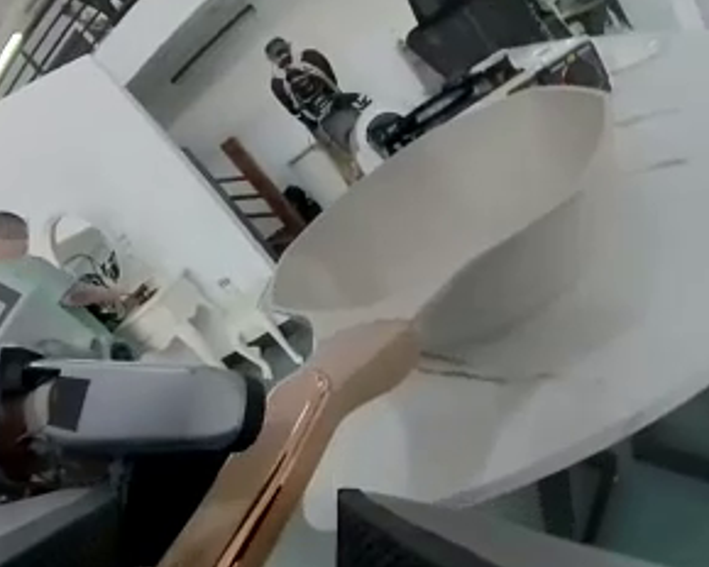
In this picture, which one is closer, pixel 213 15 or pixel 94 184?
pixel 94 184

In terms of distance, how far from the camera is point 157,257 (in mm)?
1955

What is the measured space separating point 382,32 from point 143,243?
3.498 metres

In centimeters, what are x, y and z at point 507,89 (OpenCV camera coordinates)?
(19.0, -22.4, 43.1)

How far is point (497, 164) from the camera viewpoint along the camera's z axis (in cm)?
37.8

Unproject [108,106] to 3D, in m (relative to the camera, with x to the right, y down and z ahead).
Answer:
(-1.239, -1.009, 1.597)

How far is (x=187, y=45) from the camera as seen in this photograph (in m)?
3.058

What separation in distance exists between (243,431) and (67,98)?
2.349 m

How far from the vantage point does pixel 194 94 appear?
371.5cm

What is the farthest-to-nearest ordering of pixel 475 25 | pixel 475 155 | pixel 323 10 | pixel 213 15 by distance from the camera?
1. pixel 323 10
2. pixel 213 15
3. pixel 475 25
4. pixel 475 155

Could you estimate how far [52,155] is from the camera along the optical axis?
1.625 m

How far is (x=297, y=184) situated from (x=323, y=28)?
175.4 cm

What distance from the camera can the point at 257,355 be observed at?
2.087 meters

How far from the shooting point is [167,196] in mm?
1838

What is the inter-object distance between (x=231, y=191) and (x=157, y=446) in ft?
12.028

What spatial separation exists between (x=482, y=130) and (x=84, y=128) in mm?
2129

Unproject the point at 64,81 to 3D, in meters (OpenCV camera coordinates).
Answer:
(-1.486, -1.190, 1.492)

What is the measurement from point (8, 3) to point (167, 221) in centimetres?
611.2

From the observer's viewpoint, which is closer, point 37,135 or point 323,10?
point 37,135

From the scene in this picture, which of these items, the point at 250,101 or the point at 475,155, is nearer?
the point at 475,155

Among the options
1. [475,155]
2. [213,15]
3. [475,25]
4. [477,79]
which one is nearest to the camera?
[475,155]

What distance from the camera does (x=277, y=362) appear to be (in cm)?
207.9

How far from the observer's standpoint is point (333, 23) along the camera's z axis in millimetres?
3689
